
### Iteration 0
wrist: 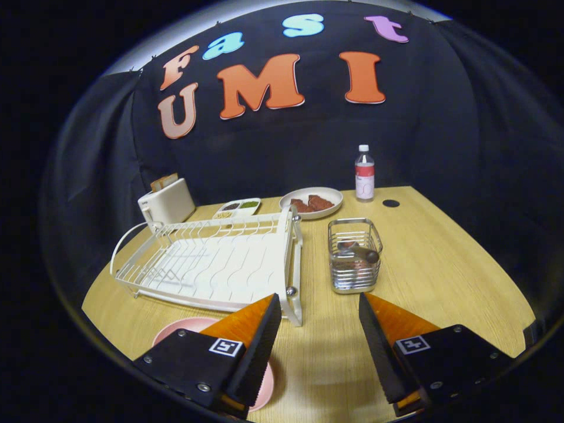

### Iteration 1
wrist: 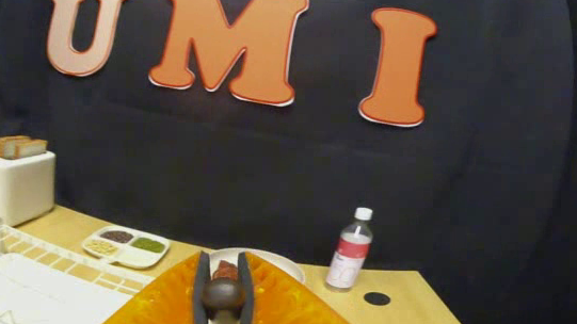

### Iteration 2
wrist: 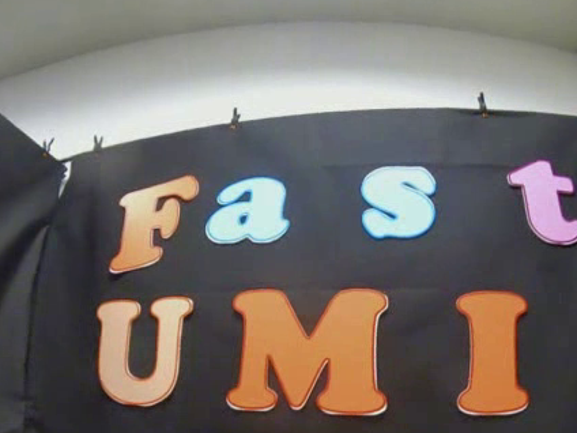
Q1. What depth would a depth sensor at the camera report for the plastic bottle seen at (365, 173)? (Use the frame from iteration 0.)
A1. 19.1 inches

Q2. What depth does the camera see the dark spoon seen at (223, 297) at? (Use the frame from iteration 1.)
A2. 4.2 inches

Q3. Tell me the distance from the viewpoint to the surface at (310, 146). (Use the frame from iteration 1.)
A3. 29.2 inches

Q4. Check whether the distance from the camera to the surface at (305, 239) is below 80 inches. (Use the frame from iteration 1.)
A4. Yes

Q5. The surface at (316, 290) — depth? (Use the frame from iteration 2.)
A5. 37.9 inches

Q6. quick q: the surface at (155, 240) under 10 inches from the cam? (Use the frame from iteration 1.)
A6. No

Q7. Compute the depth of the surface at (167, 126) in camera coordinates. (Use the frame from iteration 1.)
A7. 29.7 inches

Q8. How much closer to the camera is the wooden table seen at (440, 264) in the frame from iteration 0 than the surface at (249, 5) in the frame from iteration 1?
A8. 18.6 inches

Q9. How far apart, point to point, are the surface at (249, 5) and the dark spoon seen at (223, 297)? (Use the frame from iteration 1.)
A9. 29.7 inches

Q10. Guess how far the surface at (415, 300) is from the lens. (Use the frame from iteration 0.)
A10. 7.5 inches

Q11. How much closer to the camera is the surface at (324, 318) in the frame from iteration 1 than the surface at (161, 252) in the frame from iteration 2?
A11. 41.3 inches

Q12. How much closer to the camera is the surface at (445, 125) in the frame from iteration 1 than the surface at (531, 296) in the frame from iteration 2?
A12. 4.8 inches

